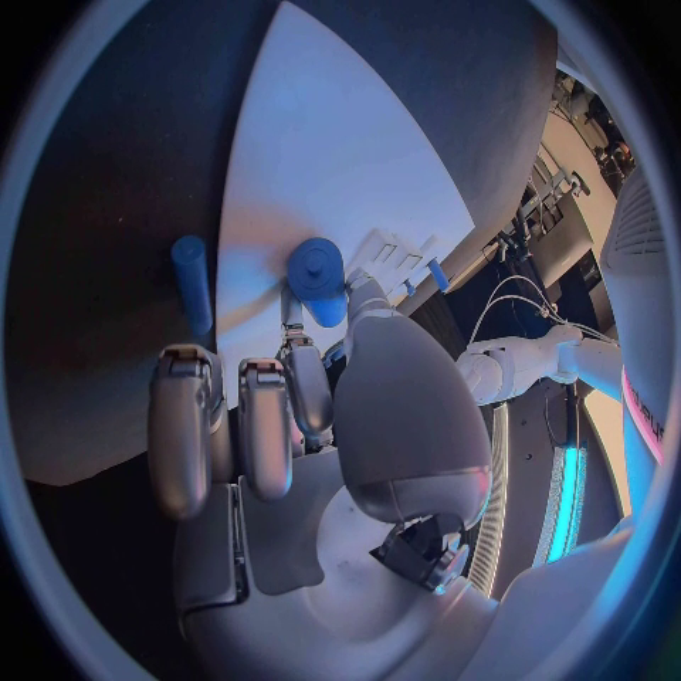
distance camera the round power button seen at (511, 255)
not in view
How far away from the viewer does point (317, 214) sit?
0.099 m
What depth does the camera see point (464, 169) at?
0.128 m
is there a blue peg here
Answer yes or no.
yes
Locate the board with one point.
(327, 158)
